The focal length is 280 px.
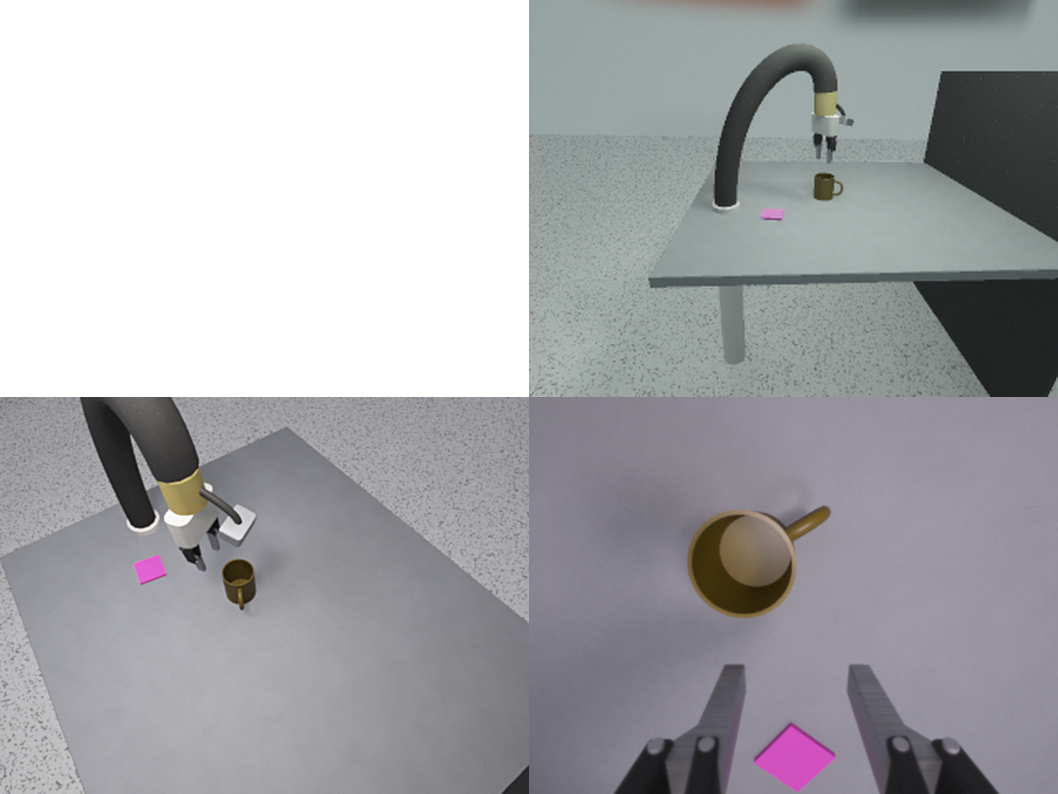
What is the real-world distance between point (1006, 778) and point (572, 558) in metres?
0.549

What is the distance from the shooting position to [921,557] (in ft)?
0.899

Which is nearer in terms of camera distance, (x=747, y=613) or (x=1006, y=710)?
(x=747, y=613)

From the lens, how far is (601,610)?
0.928 feet

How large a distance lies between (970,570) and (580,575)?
0.386 metres

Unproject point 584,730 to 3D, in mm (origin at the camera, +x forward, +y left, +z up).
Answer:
(323, 245, -158)

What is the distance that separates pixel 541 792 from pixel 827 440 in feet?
1.735

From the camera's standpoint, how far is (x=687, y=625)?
0.289 m

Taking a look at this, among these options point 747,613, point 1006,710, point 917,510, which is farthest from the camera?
point 1006,710

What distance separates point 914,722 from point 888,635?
11.6cm

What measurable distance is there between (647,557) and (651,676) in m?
0.133

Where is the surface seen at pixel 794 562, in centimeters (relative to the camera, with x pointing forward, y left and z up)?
(18.8, 0.0, 2.3)

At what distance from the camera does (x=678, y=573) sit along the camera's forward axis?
274 mm

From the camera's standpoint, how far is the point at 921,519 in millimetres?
264

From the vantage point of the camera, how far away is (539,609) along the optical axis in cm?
28.1

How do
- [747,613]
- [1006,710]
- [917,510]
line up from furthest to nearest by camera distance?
[1006,710] → [917,510] → [747,613]

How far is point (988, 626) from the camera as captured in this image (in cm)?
29.5

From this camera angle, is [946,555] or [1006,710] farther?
[1006,710]

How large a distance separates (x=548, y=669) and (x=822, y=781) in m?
0.342

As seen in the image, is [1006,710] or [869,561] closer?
[869,561]

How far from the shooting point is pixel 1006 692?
0.318 metres

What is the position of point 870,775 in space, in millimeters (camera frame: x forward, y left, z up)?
(348, -93, -219)

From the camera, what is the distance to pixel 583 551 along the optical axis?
266mm
